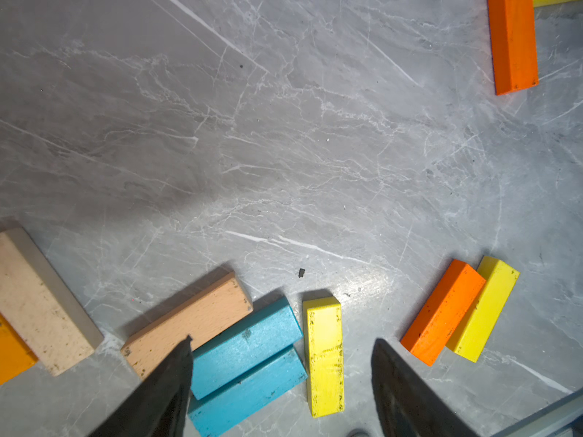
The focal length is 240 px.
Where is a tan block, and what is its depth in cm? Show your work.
Position in the image: (188, 321)
Endpoints: (174, 308), (199, 346)
Apparent size = √((199 - 174)² + (346 - 308)²) = 45 px
Real size ≈ 3.2 cm
Distance from the camera = focal length · real size / apparent size = 240 · 3.2 / 45 = 17.1 cm
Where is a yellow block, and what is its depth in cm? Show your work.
Position in the image: (323, 355)
Endpoints: (321, 298), (326, 415)
Apparent size = √((326 - 321)² + (415 - 298)²) = 117 px
Real size ≈ 9.4 cm
Distance from the camera = focal length · real size / apparent size = 240 · 9.4 / 117 = 19.3 cm
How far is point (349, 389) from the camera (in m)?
0.22
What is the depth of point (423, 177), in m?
0.21
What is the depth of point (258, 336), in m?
0.18
